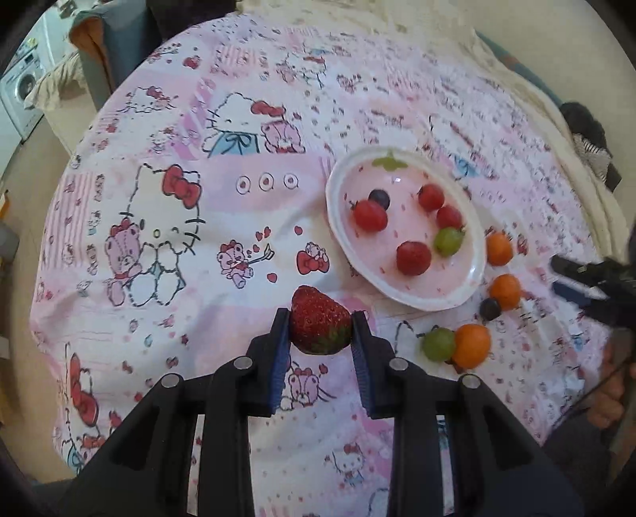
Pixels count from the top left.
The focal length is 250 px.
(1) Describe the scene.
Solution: A black two-jaw gripper is at a strawberry above a pink and white cartoon-cat cloth. A pink plate with a white rim holds small red, green and dark fruits, and more orange, green and dark ones lie beside it. A second black gripper and part of a hand show at the right, and a washing machine is in the background.
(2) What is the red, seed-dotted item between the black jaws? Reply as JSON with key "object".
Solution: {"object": "strawberry"}
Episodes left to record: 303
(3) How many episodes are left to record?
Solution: There are 303 episodes left to record.
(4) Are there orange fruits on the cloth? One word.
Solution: Yes
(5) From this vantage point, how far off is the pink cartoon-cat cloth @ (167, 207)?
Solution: 18.3 cm.
